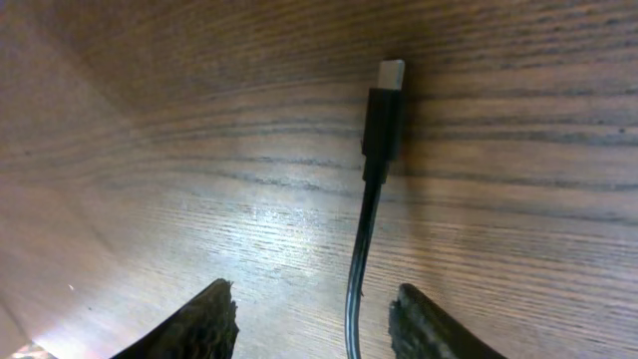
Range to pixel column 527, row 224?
0.088 m
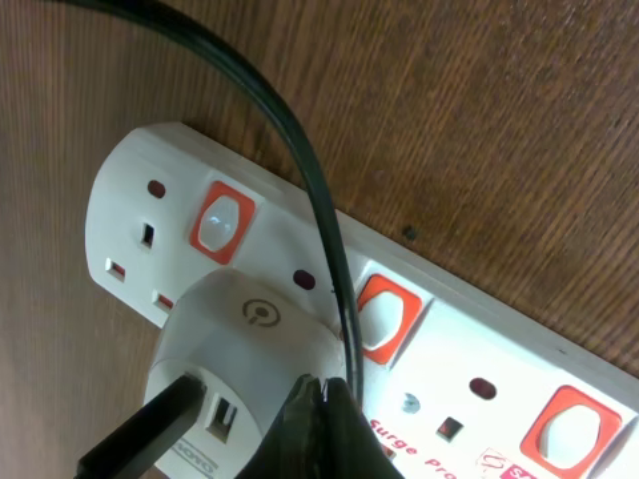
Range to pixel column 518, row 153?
0.111 m
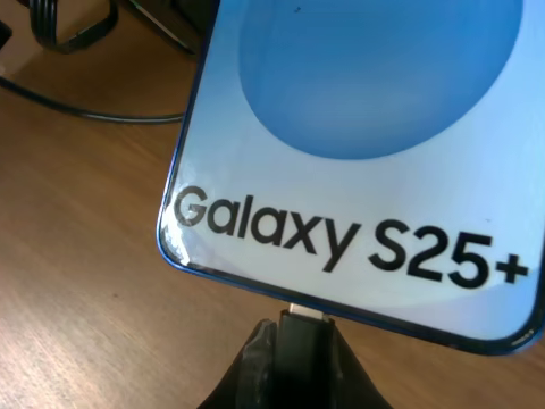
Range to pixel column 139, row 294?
0.404 m
